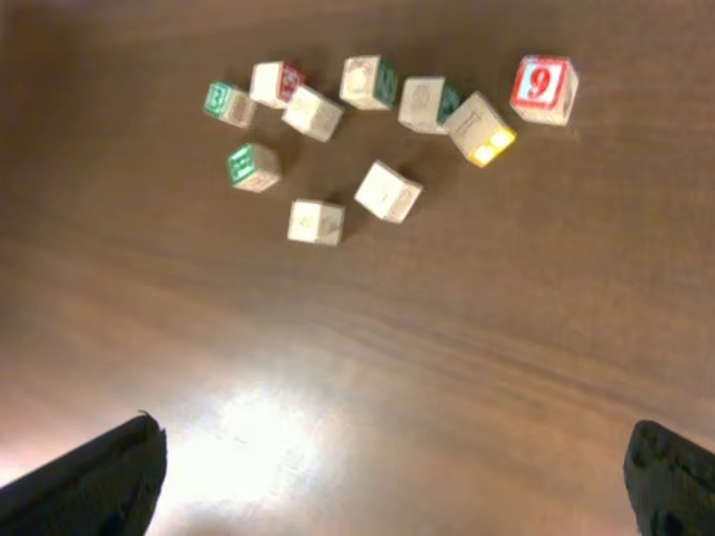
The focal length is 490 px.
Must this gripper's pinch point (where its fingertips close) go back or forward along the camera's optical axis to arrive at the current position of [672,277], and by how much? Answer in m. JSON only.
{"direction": "forward", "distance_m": 0.168}

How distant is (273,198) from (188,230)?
0.403 feet

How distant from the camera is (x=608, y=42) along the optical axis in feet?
0.949

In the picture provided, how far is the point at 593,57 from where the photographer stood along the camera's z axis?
0.294 metres

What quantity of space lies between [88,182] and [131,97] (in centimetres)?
12.8

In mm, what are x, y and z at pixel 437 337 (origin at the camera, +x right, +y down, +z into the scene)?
(58, 50, 347)

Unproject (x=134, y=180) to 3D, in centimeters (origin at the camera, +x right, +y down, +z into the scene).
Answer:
(-25.8, -10.2, 58.2)

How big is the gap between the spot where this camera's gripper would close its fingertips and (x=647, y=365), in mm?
238

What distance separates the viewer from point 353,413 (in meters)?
0.386

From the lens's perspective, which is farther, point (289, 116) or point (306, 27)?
point (306, 27)

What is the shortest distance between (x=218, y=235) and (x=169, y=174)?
11.1 centimetres

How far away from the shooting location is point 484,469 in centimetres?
32.1

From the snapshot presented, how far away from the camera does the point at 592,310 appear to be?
28.7 cm

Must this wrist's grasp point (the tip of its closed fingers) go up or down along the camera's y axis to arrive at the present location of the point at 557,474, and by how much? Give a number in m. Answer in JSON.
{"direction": "down", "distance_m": 0.095}

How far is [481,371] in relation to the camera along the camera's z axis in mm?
326

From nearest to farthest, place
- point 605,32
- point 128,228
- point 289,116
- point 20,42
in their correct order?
1. point 605,32
2. point 289,116
3. point 128,228
4. point 20,42

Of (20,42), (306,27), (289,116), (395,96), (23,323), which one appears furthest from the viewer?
(20,42)

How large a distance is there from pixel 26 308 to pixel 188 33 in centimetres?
46.6

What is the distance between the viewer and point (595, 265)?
28.8cm

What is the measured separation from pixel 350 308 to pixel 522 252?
14.5 cm

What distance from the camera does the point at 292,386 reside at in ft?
1.395

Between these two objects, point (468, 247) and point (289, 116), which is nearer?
point (468, 247)

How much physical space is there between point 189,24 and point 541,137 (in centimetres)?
42.0

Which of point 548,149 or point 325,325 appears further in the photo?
point 325,325

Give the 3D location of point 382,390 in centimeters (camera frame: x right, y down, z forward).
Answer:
(2.0, 9.5, 37.2)

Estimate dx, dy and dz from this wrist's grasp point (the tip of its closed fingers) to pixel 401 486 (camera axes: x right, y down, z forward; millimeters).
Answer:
(26, 128, 264)

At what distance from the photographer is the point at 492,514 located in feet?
1.041
